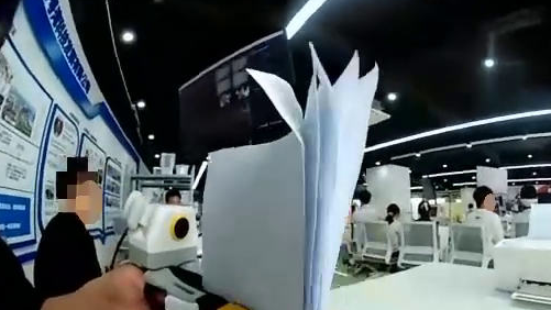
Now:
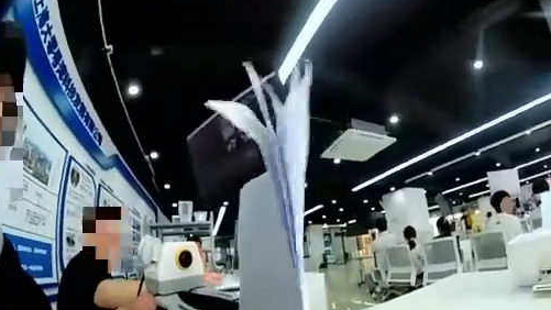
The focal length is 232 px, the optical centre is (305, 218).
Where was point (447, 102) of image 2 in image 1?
[448, 91]
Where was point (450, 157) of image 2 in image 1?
[440, 143]
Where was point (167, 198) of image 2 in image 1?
[150, 149]
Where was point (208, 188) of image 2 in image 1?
[194, 142]
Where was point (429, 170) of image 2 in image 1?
[417, 152]
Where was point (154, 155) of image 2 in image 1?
[141, 104]
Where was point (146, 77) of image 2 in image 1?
[144, 25]
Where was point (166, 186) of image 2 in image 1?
[150, 136]
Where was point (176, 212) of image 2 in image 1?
[158, 164]
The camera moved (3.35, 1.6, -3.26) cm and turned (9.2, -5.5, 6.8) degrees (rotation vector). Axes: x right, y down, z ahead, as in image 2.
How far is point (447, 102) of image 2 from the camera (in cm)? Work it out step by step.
Same point in image 1: (448, 91)
Lens distortion: too large to triangulate
Estimated depth ≈ 265.6 cm
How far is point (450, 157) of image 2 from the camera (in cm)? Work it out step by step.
Same point in image 1: (440, 143)
Lens distortion: too large to triangulate
Estimated depth ≈ 441.6 cm
